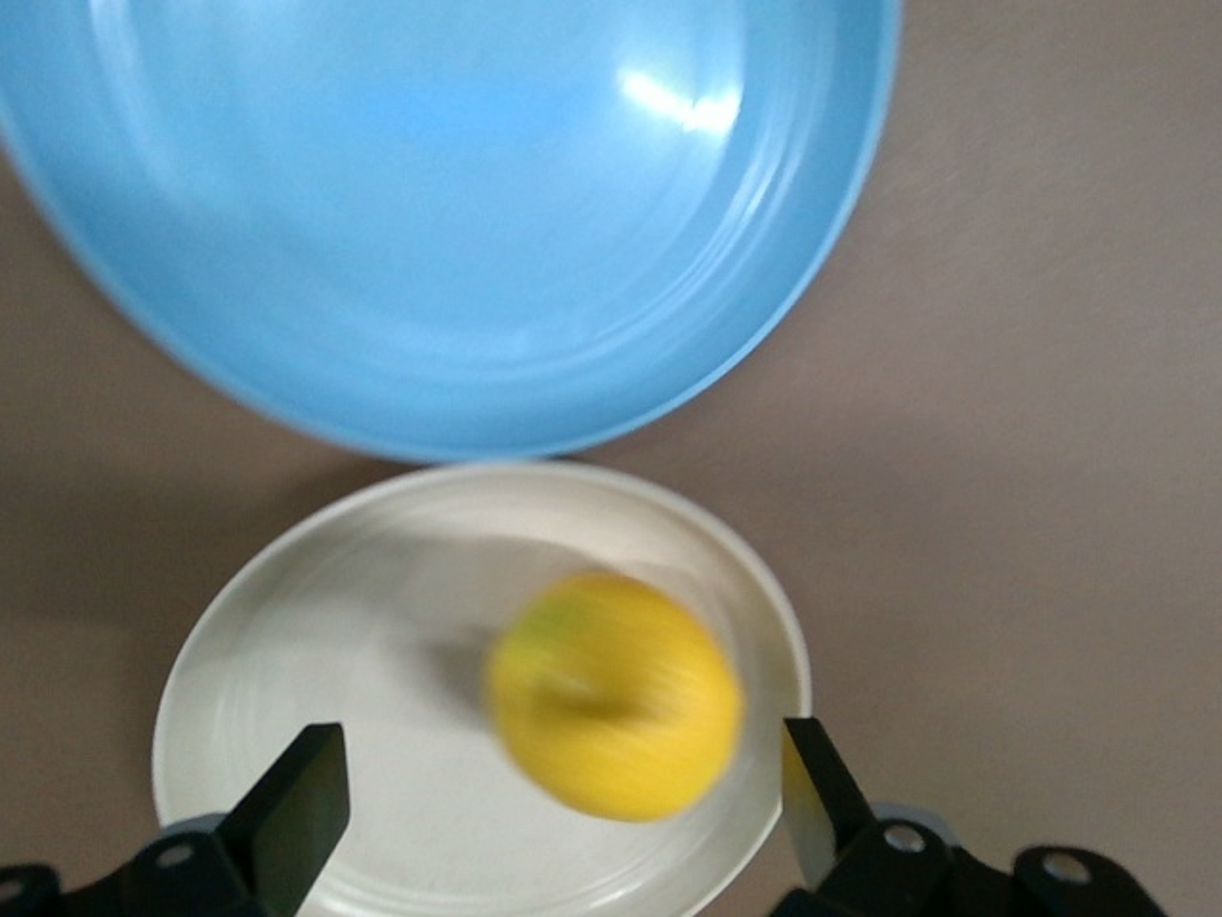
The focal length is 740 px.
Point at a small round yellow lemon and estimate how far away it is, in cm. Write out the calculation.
Location: (615, 698)
Endpoints: (522, 613), (709, 790)
Span in the image = sqrt((709 - 522)^2 + (790 - 613)^2) = 257 px
True span ≈ 7.9 cm
Distance from the camera = focal length * true span / span in the image = 740 * 7.9 / 257 = 22.7 cm
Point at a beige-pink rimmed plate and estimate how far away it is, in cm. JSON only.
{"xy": [270, 652], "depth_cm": 23.1}
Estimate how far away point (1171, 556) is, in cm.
28.5
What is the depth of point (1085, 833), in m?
0.326
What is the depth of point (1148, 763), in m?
0.320
